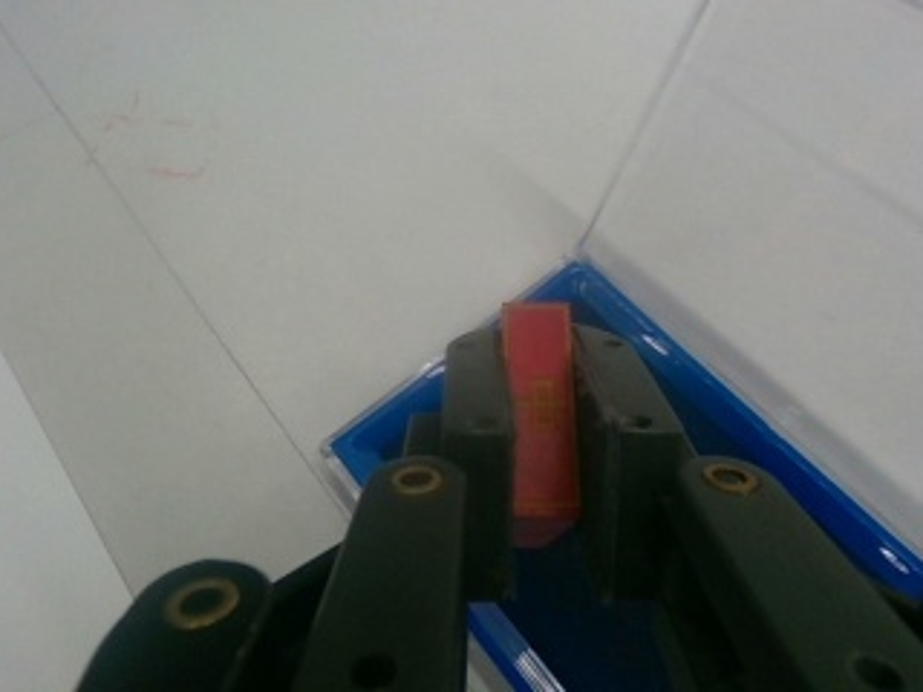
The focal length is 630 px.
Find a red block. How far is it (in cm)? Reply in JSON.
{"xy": [535, 324], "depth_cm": 10.7}
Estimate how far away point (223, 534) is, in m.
0.156
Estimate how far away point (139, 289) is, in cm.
19.1
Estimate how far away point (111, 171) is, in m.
0.213
